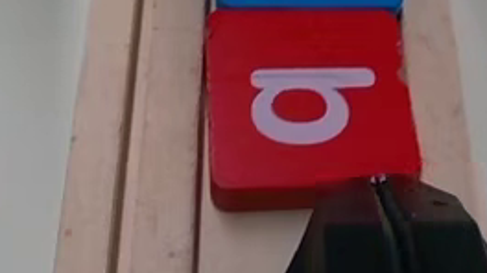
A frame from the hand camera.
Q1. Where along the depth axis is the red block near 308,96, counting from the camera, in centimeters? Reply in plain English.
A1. Measured from the camera, the red block near 308,96 is 9.8 cm away.

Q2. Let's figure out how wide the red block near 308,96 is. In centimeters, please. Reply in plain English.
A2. The width of the red block near 308,96 is 2.7 cm.

